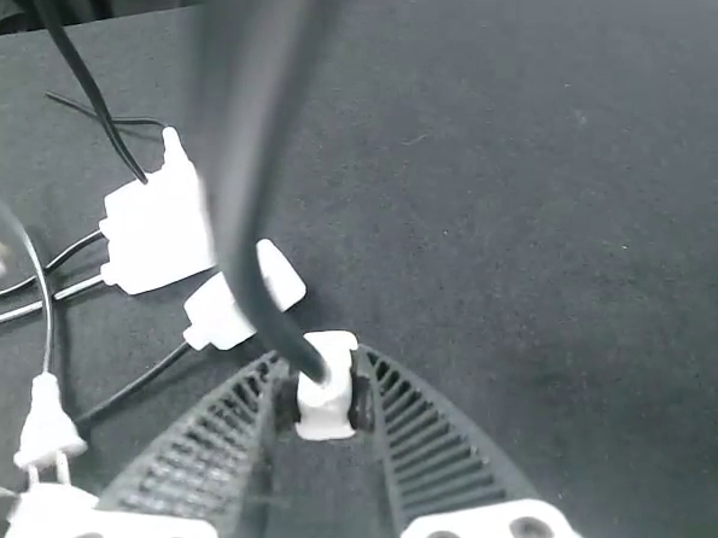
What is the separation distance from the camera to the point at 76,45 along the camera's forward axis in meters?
0.362

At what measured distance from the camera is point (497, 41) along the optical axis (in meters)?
0.310

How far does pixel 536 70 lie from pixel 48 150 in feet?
0.923

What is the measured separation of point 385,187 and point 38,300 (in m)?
0.183

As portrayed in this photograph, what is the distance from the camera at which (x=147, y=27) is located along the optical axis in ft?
1.178

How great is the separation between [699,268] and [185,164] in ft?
0.776

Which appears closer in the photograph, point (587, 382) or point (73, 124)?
point (587, 382)

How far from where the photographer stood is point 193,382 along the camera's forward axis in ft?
0.793

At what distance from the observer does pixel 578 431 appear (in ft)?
0.688

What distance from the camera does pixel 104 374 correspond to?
25.0 centimetres

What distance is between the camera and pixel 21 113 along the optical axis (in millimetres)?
339

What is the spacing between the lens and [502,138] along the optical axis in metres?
0.279

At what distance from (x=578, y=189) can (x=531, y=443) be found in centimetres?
12.0

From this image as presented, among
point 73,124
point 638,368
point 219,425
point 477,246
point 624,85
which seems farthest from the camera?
point 73,124

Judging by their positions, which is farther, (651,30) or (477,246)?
(651,30)

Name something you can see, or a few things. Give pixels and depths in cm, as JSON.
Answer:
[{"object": "small white plug", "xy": [326, 404], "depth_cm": 11.7}]

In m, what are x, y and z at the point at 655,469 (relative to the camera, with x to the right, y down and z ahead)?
(0.107, 0.072, 0.200)

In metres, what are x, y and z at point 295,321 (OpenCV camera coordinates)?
(-0.029, 0.024, 0.249)
